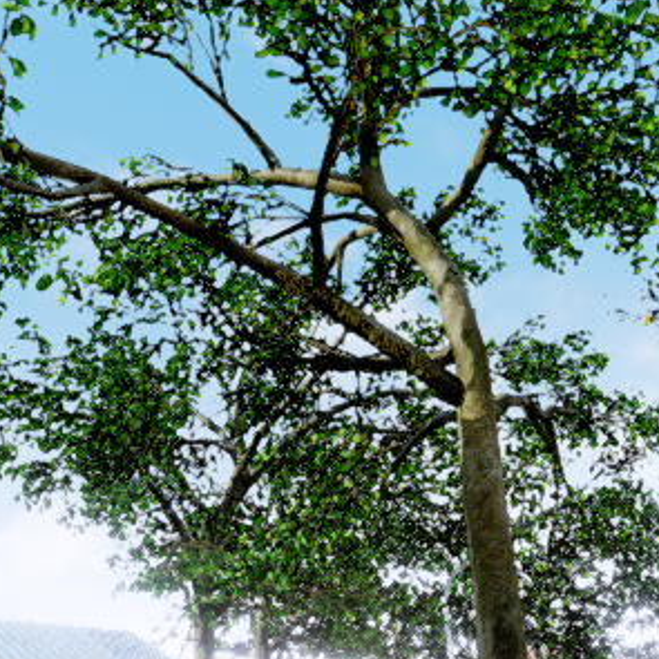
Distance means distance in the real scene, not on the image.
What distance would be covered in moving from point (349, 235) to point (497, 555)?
7.36 meters

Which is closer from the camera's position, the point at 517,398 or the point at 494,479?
the point at 494,479

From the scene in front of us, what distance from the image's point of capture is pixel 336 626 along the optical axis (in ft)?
50.0

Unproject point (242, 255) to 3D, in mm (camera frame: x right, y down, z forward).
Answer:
(-912, -793, 8389)

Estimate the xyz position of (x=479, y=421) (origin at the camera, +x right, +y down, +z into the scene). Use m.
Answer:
(1.65, 1.00, 7.46)

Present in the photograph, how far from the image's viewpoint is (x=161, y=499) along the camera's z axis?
46.2ft

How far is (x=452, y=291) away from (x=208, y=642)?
1142 centimetres

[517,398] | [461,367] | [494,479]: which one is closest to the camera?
[494,479]

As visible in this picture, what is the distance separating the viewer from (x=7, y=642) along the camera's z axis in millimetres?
28413

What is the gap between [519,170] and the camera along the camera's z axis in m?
10.1

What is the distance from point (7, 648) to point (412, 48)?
1127 inches

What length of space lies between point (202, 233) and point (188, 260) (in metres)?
1.43

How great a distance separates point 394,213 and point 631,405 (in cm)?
716

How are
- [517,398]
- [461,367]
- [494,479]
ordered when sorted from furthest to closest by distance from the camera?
[517,398] → [461,367] → [494,479]

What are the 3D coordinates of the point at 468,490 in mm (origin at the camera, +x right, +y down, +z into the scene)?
(1445, 1650, 7025)

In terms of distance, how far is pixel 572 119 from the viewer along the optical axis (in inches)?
408

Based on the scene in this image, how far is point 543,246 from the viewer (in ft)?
37.2

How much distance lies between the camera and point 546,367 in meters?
20.8

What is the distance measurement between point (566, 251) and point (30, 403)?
9.10 metres

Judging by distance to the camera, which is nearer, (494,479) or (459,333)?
(494,479)

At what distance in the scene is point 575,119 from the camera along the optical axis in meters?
9.70

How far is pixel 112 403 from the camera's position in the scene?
11.8 m
